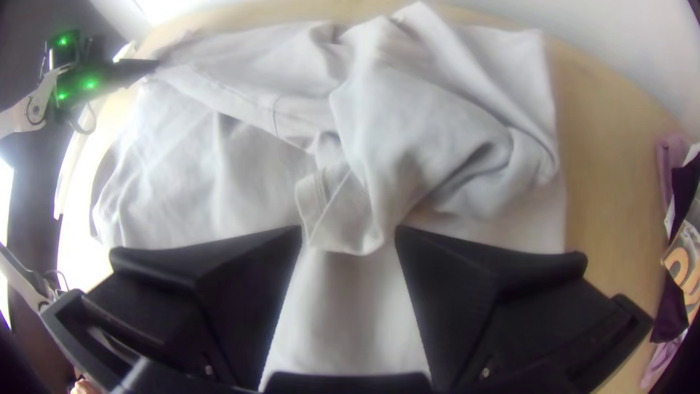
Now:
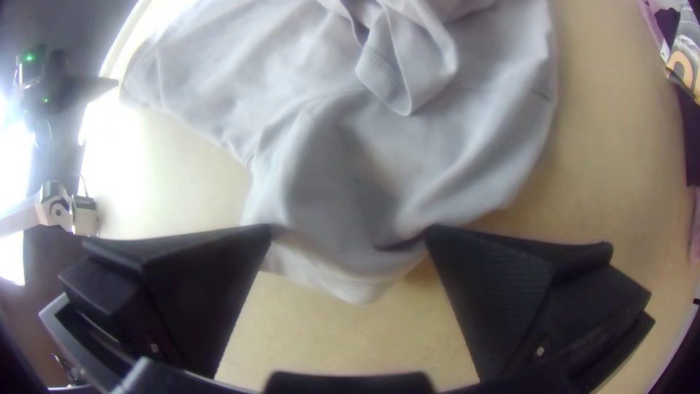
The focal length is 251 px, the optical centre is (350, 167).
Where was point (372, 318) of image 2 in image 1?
out of view
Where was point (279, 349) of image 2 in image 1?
out of view
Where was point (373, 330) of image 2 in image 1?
out of view
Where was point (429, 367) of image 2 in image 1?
out of view
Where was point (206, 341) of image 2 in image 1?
on the gripper
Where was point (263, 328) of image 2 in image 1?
out of view
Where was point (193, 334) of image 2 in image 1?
on the gripper
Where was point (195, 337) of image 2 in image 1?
on the gripper
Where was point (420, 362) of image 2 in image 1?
out of view
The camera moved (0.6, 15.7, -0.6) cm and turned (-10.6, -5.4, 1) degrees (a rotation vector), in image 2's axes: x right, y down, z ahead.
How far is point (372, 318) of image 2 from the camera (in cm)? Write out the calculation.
Same point in image 1: out of view, so can't triangulate
Depth by eye ≈ 13.2 cm
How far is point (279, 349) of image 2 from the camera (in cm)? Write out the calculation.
Same point in image 1: out of view, so can't triangulate
Depth by eye ≈ 14.4 cm
